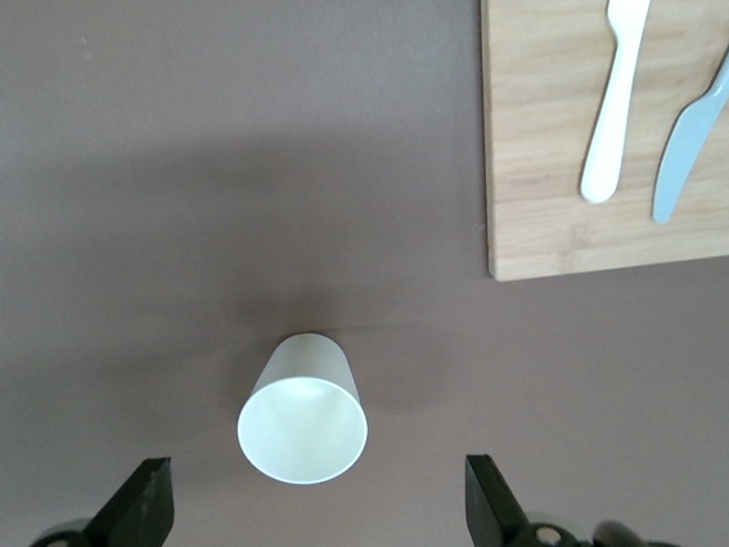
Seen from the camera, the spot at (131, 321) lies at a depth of 347 mm.
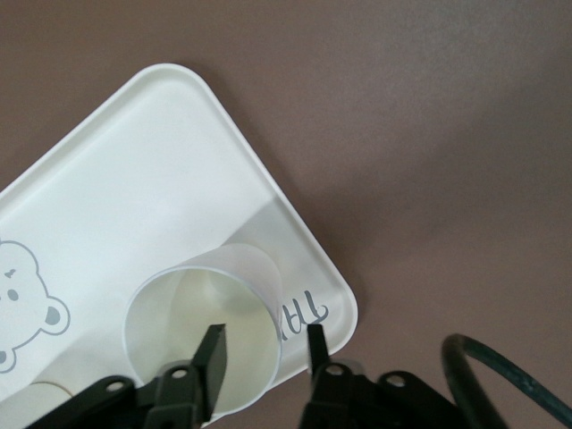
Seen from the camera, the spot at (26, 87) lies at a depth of 237 mm.
